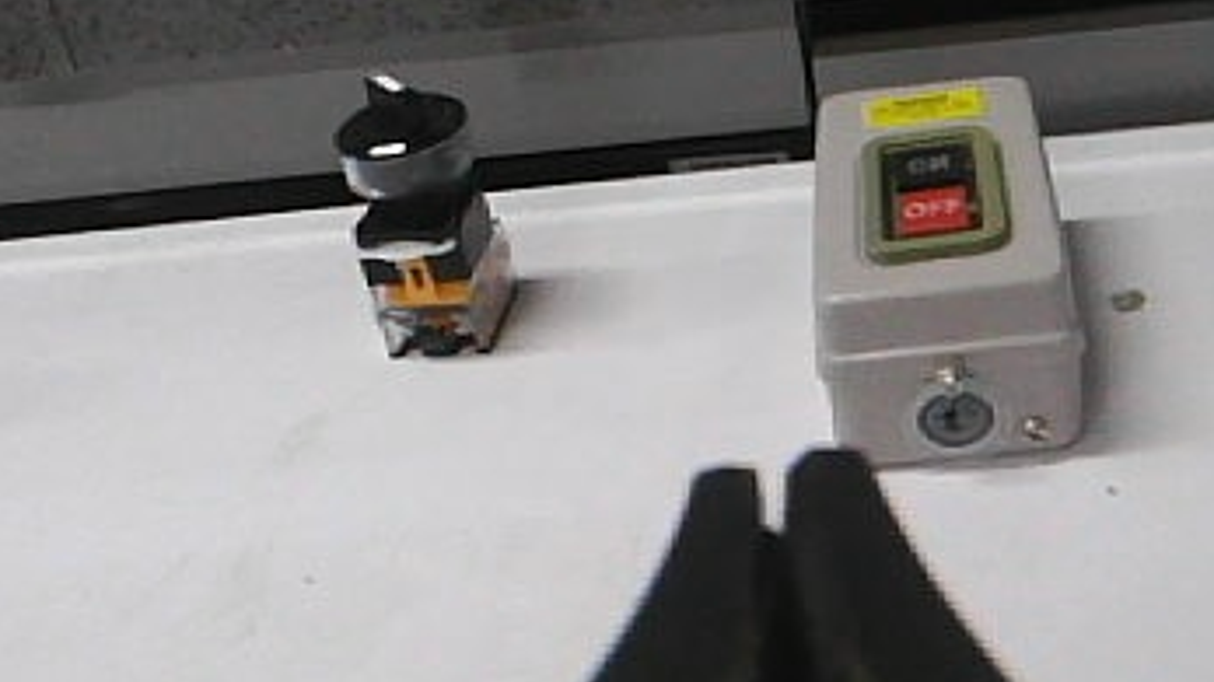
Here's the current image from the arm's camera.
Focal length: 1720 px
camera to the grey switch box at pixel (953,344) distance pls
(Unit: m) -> around 0.375m
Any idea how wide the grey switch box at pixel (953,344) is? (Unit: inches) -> around 2.1in
